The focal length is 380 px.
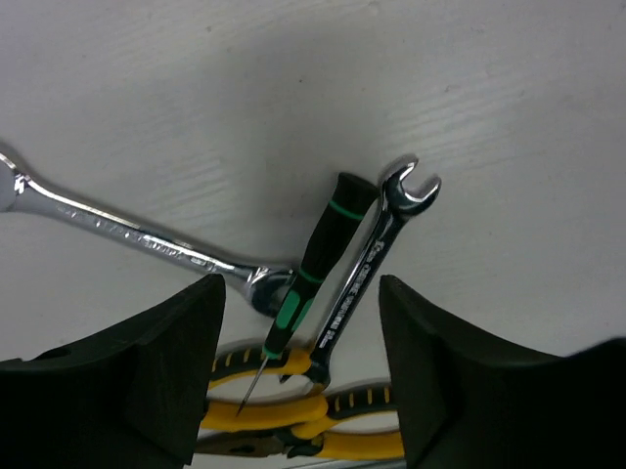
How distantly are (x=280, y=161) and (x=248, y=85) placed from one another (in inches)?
1.28

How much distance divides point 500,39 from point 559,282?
12.2cm

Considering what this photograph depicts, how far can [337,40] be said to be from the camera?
0.142 metres

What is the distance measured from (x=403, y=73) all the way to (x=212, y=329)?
0.389 ft

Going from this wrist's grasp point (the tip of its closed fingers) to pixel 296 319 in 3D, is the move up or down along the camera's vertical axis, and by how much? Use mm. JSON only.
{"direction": "down", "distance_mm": 22}

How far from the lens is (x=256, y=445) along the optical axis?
0.240 meters

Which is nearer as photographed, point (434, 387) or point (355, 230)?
point (434, 387)

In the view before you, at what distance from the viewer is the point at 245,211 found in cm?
17.4

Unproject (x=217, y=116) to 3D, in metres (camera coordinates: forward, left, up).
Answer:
(0.155, 0.040, 0.050)

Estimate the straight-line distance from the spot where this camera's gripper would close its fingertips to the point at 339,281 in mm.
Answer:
45

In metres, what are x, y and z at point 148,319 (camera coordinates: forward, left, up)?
(0.097, 0.043, -0.020)

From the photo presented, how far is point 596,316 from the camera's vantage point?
0.659ft

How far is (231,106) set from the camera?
6.02 inches

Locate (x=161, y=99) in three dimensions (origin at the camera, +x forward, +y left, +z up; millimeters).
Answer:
(152, 62, 56)

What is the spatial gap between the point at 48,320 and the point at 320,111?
0.184m

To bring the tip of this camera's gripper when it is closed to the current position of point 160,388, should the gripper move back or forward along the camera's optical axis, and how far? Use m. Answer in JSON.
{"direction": "back", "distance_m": 0.062}

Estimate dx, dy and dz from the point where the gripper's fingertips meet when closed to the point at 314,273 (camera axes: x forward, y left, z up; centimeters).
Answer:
(2.2, -0.5, 0.1)

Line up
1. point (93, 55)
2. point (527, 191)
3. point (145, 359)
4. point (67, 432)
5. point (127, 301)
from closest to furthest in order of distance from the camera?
1. point (67, 432)
2. point (145, 359)
3. point (93, 55)
4. point (527, 191)
5. point (127, 301)

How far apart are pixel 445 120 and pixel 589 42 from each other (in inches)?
2.24

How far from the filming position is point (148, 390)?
81 mm

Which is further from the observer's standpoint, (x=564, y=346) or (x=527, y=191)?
(x=564, y=346)

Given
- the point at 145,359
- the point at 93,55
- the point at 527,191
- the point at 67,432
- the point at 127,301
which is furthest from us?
the point at 127,301

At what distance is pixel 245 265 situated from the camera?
18.7cm

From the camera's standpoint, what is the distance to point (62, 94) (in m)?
0.151

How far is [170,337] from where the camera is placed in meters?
0.094

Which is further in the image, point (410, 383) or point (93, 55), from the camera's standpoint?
point (93, 55)

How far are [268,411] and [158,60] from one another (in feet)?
0.629
